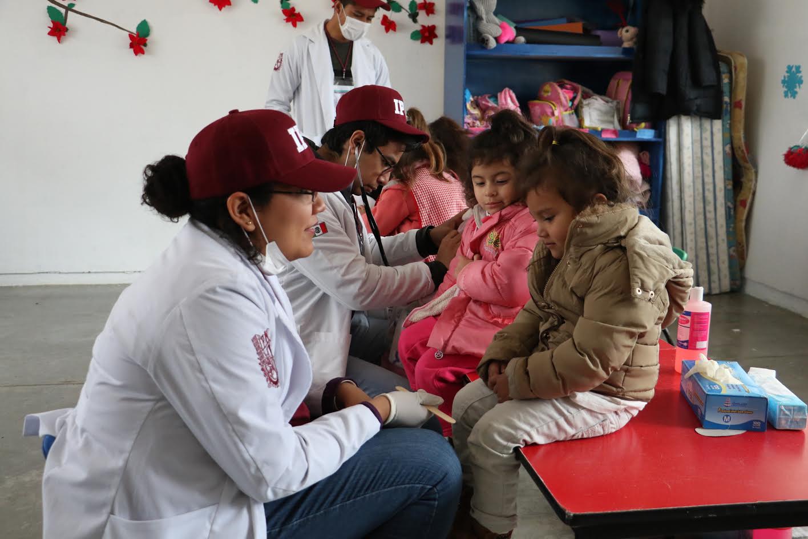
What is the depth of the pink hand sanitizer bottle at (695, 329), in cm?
189.0
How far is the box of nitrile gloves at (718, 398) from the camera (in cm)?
141.2
